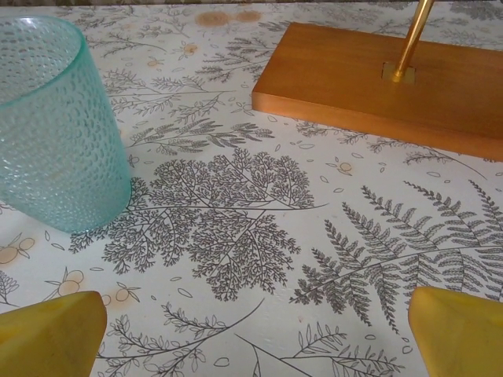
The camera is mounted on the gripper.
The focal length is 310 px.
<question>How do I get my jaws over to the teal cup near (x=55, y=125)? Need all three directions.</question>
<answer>79 millimetres to the left, 44 millimetres up, 50 millimetres forward</answer>
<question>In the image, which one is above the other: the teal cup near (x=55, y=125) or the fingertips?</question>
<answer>the teal cup near (x=55, y=125)</answer>
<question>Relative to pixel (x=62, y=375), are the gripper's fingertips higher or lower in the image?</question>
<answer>higher</answer>
